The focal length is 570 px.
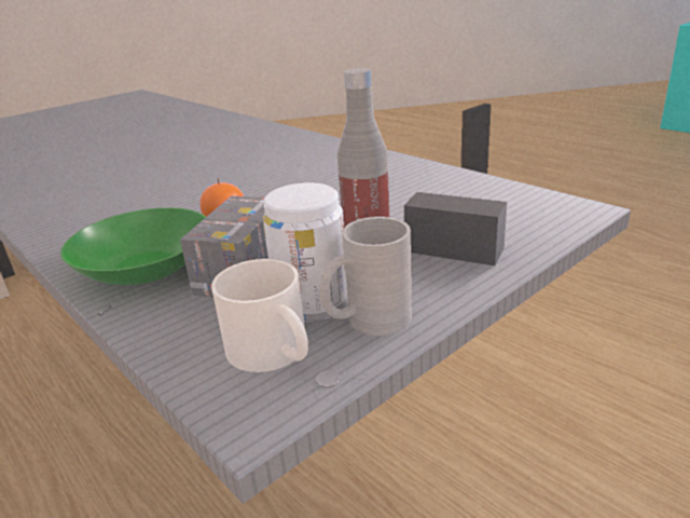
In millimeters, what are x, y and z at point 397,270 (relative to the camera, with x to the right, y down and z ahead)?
(51, 11, 551)

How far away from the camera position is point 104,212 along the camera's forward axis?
0.938 meters

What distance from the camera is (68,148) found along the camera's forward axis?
1303mm

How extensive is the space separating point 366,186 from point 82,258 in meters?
0.378

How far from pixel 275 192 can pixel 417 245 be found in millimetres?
218

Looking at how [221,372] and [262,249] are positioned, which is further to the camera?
[262,249]

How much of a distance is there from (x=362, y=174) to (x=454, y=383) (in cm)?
88.8

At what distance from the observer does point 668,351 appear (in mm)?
1457

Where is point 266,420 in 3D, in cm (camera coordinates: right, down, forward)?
(-6.7, 13.7, 48.5)

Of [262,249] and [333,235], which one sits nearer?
[333,235]

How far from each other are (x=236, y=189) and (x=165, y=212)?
0.106 metres

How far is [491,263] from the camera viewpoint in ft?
2.268

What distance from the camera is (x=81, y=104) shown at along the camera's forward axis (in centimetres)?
174.6

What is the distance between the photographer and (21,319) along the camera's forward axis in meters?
1.811

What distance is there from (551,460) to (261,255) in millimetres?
838

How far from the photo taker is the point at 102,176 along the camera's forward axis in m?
1.104

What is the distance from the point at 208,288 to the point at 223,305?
15.6cm

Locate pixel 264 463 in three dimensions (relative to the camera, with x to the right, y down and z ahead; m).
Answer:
(-0.063, 0.161, 0.448)

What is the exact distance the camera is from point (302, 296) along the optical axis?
1.935 feet

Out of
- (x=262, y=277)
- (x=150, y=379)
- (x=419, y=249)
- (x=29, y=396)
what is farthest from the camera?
(x=29, y=396)

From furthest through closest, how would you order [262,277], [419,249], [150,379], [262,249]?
[419,249], [262,249], [262,277], [150,379]

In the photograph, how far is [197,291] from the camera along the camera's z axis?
0.673 meters
